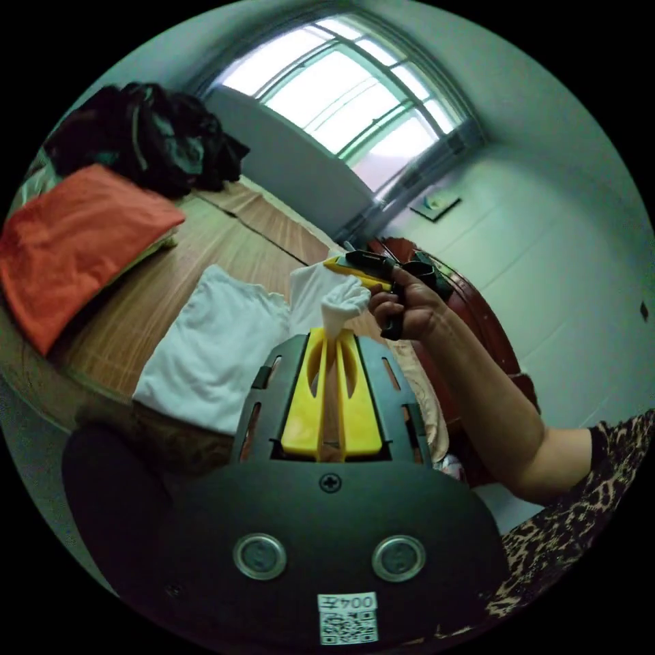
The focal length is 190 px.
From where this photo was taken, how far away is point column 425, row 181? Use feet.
6.8 ft.
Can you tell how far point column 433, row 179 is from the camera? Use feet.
6.7 ft.
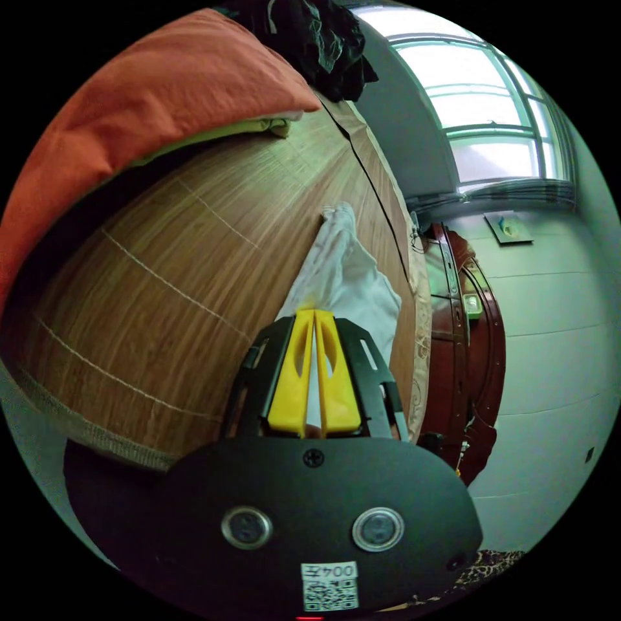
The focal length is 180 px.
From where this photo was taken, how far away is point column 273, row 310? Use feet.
0.6 ft.
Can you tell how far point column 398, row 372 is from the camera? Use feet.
2.1 ft.
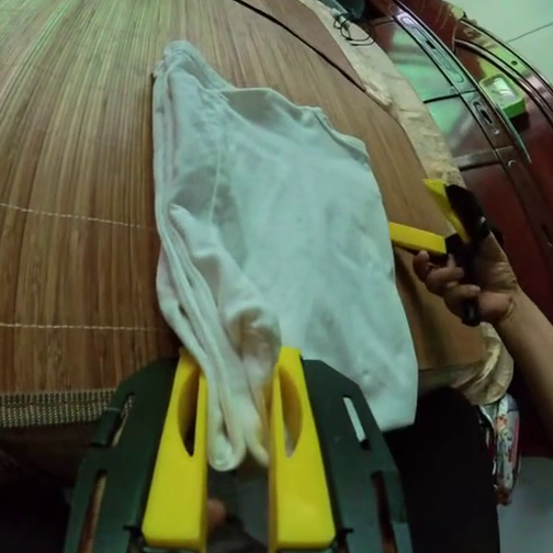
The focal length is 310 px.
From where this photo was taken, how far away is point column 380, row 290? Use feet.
1.2 ft.
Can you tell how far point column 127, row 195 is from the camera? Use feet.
0.7 ft.
